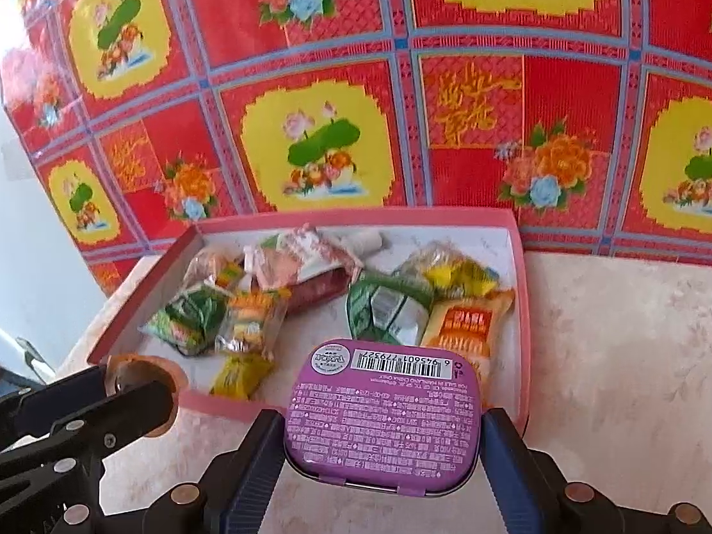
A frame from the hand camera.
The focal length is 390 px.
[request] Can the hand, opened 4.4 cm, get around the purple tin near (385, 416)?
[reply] no
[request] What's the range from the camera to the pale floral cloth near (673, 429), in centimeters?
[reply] 16 cm or so.
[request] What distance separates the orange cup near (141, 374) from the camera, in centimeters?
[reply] 14 cm or so.
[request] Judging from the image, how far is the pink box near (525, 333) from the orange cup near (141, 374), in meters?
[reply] The distance is about 0.18 m.
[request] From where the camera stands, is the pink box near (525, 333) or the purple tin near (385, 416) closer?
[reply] The purple tin is closer to the camera.
